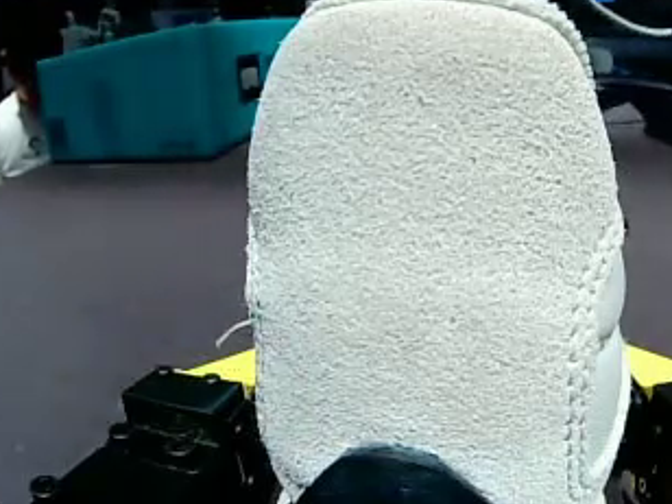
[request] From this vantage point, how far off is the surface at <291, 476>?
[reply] ~6.6 cm
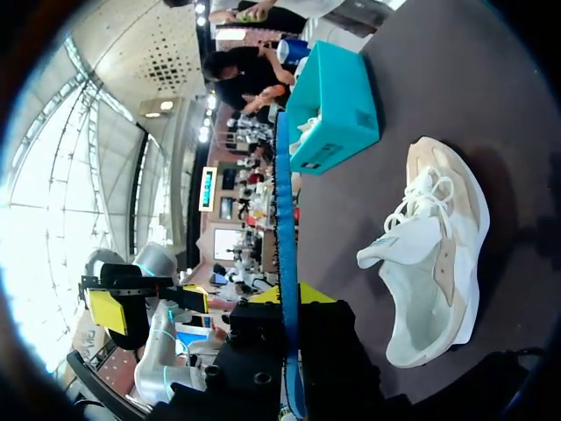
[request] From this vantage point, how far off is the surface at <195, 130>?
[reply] ~577.7 cm
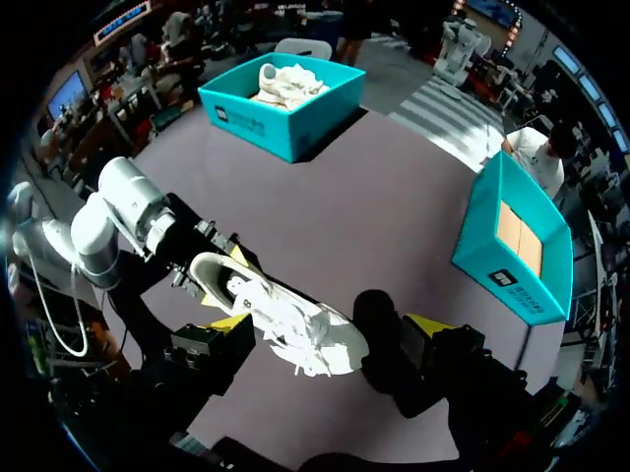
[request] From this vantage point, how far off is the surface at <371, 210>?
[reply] ~41.2 cm
